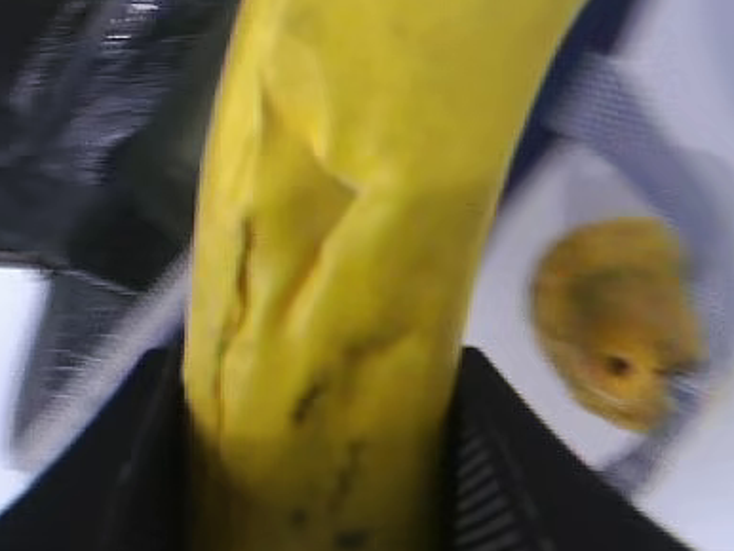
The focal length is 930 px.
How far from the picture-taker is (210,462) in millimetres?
104

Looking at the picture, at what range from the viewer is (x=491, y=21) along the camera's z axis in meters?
0.090

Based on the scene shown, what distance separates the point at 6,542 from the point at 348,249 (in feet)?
0.133

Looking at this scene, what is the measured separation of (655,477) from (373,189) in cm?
30.2

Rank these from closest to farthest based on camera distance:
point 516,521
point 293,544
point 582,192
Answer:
point 516,521, point 293,544, point 582,192

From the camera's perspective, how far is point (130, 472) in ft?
0.284

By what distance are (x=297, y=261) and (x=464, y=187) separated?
0.061ft

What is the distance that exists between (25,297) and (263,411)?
1.377 feet

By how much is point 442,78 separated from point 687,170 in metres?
0.310

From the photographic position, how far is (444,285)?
0.099 metres

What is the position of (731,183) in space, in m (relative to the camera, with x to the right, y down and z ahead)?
(0.141, -0.036, 0.370)

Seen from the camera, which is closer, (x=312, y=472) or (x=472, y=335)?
(x=312, y=472)

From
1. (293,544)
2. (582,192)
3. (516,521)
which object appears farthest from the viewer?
(582,192)

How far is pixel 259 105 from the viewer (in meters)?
0.091

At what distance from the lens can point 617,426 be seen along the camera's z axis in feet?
1.200

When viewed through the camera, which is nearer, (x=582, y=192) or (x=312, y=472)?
(x=312, y=472)

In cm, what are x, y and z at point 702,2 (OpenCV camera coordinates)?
(13.7, -11.2, 38.5)

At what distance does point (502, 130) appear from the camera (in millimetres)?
95

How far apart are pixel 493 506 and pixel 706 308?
300mm

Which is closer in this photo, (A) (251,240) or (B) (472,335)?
(A) (251,240)

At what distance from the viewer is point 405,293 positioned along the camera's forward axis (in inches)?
3.81

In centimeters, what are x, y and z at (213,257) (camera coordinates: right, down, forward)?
(-1.6, -0.2, 9.8)

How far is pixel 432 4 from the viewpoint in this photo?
8.9 cm
